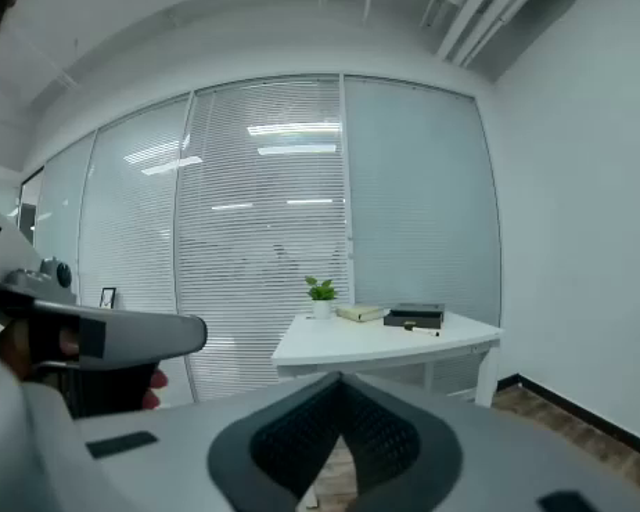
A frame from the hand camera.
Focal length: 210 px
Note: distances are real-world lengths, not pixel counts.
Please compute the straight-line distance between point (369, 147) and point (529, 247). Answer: Around 1260 millimeters.
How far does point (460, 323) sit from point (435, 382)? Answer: Estimated: 631 millimeters.
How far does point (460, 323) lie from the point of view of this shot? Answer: Roughly 702 millimeters.
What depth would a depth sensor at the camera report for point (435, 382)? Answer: About 1033 millimeters.
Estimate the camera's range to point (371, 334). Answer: I'd say 708 millimeters.
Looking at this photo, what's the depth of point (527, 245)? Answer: Point (527, 245) sits about 1004 millimeters away.
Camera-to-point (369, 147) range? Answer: 1198 millimeters.
